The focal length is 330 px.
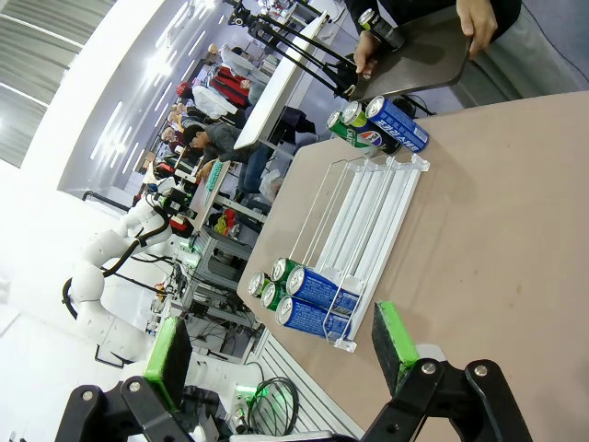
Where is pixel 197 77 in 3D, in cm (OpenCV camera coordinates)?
(-139.9, -216.7, 435.4)

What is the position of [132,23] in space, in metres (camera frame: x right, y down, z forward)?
(-1.889, -2.396, 3.075)

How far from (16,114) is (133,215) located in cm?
330.9

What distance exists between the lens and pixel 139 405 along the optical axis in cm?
8.0

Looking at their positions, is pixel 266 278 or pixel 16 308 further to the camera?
pixel 16 308

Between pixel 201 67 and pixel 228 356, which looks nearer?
pixel 228 356

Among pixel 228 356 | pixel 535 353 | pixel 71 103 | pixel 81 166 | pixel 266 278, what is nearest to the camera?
pixel 535 353

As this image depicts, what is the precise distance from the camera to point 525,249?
1.193 ft

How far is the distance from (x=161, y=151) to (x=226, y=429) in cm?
448.9

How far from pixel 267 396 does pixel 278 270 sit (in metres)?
0.581

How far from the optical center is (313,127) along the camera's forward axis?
11.398 feet

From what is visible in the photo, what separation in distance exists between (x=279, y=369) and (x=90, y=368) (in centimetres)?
330.1

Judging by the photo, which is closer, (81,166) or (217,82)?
(81,166)

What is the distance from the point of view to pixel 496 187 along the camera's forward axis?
43.9 centimetres

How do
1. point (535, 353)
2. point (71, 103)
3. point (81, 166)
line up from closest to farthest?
point (535, 353)
point (71, 103)
point (81, 166)

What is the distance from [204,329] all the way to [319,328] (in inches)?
115.82

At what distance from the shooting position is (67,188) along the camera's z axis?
3398 millimetres

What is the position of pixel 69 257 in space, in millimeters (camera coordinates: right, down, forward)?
(-2609, 329, 3272)

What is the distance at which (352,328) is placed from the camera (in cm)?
58.7

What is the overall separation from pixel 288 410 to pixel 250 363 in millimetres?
307

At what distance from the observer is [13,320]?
291.4cm

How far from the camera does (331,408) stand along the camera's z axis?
28.97 inches

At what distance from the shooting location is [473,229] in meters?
0.451
